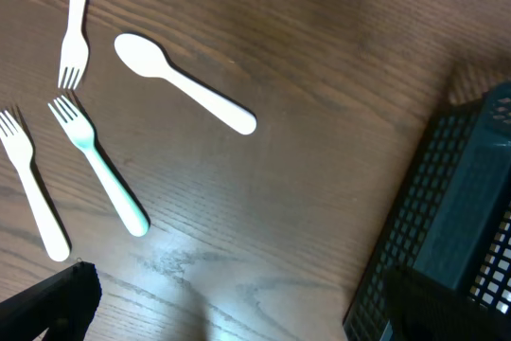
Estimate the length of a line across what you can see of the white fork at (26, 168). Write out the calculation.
Real size ≈ 16.5 cm
Edges: (3, 112), (65, 258)
Apparent size = √((65 - 3)² + (258 - 112)²) = 159 px
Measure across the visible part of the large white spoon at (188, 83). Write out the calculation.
Real size ≈ 16.3 cm
Edges: (116, 40), (255, 124)
Apparent size = √((255 - 116)² + (124 - 40)²) = 162 px
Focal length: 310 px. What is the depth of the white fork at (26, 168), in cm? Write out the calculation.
Depth = focal length × real size / apparent size = 310 × 16.5 / 159 = 32.2 cm
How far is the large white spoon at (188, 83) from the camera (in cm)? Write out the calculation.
Depth = focal length × real size / apparent size = 310 × 16.3 / 162 = 31.2 cm
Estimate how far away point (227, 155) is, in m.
0.322
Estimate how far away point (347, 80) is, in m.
0.317
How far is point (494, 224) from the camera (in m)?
0.320
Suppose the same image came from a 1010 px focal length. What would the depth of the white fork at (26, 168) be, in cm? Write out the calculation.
Depth = focal length × real size / apparent size = 1010 × 16.5 / 159 = 104.8 cm
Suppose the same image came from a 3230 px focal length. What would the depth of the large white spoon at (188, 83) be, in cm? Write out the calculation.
Depth = focal length × real size / apparent size = 3230 × 16.3 / 162 = 325.0 cm
